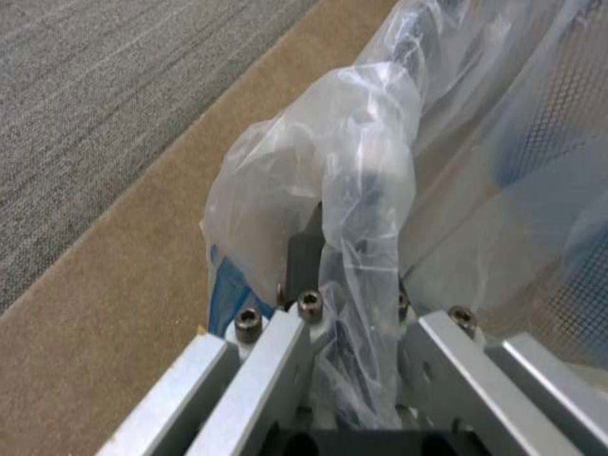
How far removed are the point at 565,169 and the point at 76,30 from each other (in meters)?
0.687

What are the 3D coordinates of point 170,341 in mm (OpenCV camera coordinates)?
(-173, 108, 399)

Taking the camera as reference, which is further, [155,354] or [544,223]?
[155,354]

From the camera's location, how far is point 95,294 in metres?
0.392

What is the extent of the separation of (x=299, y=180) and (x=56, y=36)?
0.594m

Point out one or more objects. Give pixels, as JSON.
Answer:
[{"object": "liner", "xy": [354, 190]}]

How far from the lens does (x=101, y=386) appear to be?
360mm

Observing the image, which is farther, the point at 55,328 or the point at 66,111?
the point at 66,111

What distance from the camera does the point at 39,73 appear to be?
0.478 meters

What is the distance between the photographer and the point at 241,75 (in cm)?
60.6

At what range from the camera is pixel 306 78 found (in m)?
0.655

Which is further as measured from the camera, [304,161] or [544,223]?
[544,223]

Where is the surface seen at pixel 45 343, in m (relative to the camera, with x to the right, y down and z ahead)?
(-0.304, 0.099, 0.358)

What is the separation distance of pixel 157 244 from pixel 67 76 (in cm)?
27.0

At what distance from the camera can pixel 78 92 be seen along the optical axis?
0.487 m

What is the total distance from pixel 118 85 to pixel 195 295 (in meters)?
0.309

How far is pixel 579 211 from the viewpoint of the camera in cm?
18.5

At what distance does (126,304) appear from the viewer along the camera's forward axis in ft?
1.308
